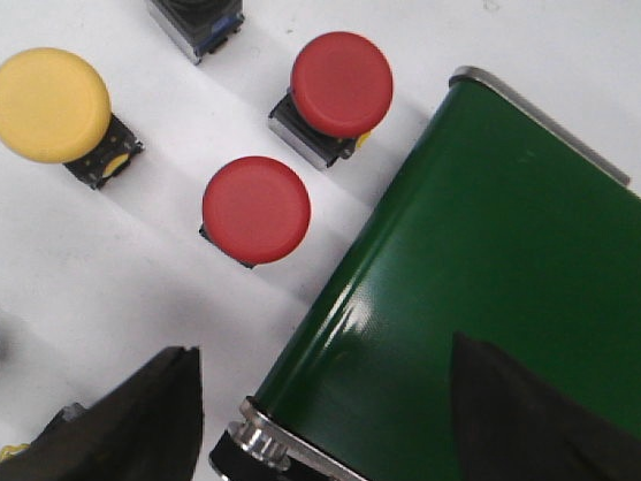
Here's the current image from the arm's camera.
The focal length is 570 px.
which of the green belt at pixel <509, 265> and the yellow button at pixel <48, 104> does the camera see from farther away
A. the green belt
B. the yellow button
A. the green belt
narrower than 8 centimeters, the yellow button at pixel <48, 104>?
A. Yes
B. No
A. Yes
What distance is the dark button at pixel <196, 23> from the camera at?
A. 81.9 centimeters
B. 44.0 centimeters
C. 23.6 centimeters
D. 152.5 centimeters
C. 23.6 centimeters
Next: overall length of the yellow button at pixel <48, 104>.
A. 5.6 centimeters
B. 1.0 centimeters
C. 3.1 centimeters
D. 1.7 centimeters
A. 5.6 centimeters
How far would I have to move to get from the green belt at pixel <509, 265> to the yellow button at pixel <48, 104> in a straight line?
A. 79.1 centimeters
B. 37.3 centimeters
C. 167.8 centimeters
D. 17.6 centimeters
D. 17.6 centimeters
